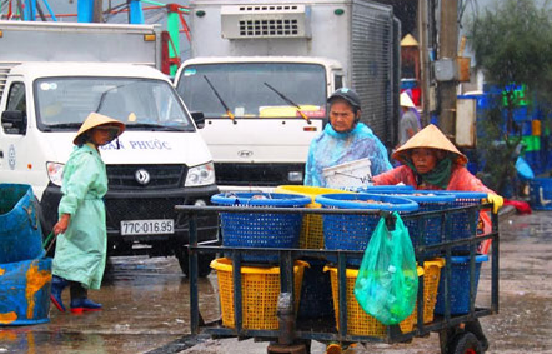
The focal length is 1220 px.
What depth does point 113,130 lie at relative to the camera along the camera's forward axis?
1015 cm

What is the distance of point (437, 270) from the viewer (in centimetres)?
635

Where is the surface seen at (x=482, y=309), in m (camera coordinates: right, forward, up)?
(1.20, 7.02, -0.77)

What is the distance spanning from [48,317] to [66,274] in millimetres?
382

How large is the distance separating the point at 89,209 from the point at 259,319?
13.5ft

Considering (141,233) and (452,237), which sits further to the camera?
(141,233)

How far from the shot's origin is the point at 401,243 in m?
5.88

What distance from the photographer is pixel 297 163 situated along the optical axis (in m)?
13.8

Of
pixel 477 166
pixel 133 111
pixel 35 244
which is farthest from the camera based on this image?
pixel 477 166

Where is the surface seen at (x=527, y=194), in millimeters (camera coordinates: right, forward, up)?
(4596, 22122, -318)

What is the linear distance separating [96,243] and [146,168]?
5.37 ft

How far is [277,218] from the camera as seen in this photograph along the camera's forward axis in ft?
20.7

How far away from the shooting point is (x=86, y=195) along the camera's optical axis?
1010 cm

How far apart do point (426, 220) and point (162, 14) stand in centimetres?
2402

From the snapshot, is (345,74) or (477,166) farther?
(477,166)

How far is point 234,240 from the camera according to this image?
640 centimetres

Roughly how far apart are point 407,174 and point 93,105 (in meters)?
5.54

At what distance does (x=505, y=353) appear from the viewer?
8361mm

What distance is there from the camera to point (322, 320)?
651cm

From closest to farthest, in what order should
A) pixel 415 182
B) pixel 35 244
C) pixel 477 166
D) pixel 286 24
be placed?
pixel 415 182 < pixel 35 244 < pixel 286 24 < pixel 477 166

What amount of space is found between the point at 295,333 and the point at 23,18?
2218 centimetres

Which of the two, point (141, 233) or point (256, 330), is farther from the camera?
point (141, 233)

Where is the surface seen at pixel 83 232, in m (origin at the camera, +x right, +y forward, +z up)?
(-1.60, 10.15, -0.46)
